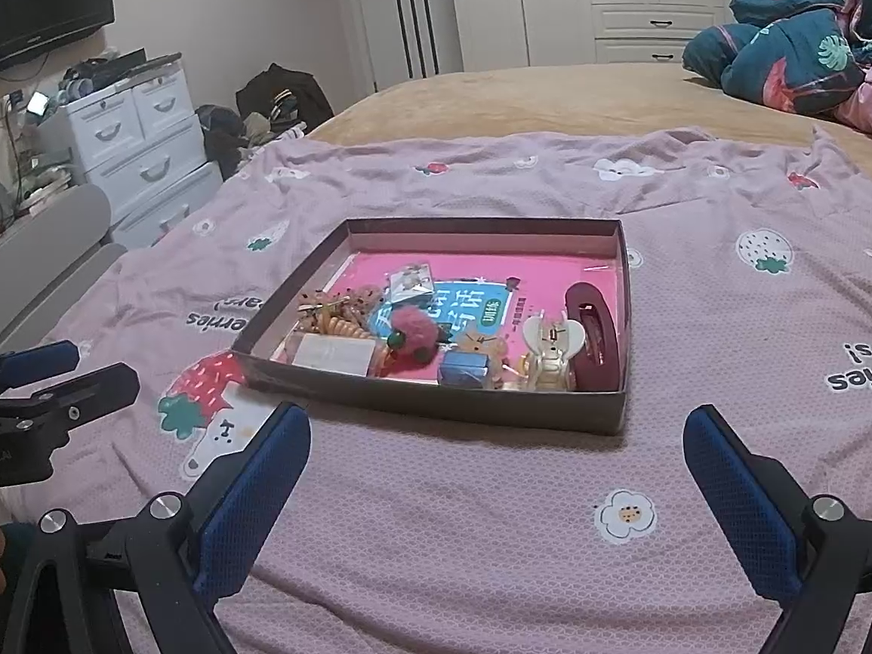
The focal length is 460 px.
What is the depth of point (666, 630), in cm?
16.1
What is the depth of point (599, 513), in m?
0.232
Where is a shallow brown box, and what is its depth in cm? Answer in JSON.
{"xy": [485, 236], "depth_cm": 48.1}
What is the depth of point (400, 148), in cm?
79.0
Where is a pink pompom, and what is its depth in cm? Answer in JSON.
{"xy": [414, 331], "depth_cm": 34.7}
